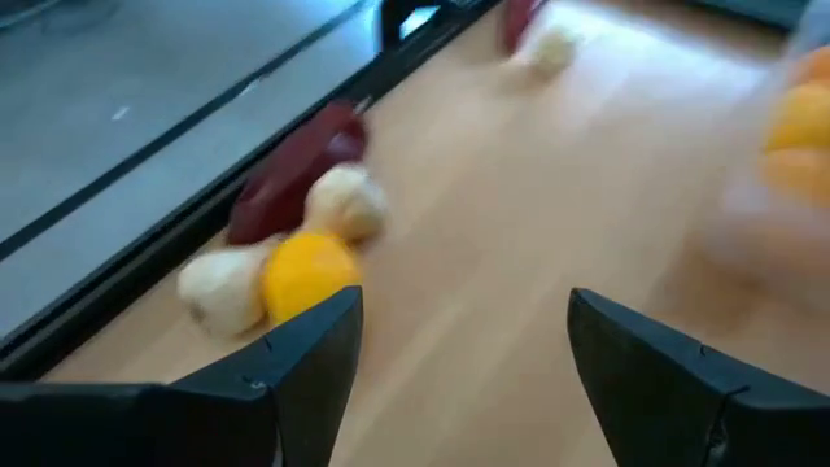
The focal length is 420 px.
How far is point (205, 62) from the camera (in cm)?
182.7
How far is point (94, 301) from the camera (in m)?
0.232
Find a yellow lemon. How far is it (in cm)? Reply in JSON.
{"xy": [309, 270], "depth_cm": 20.6}
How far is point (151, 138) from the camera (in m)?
1.576
